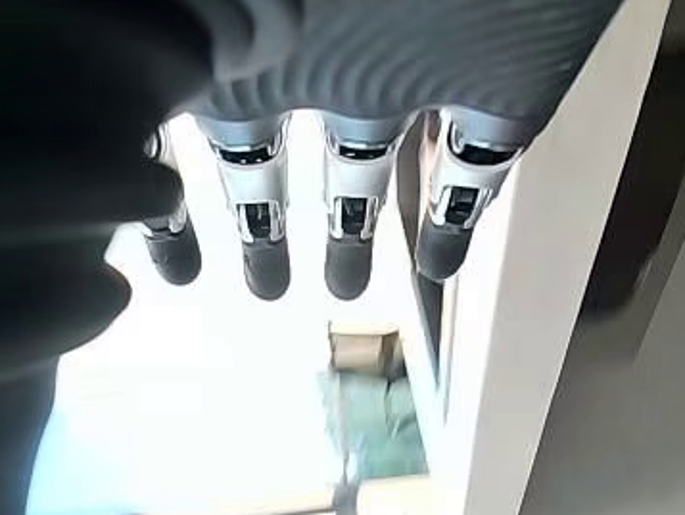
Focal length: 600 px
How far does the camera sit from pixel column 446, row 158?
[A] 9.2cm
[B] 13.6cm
B
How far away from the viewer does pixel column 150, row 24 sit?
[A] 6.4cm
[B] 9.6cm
A
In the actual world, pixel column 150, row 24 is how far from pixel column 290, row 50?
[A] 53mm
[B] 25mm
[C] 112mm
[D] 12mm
B
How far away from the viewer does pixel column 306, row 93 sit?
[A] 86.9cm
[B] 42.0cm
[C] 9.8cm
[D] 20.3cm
C
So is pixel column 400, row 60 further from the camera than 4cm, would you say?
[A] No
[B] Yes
B
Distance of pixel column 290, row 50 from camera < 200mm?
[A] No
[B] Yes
B
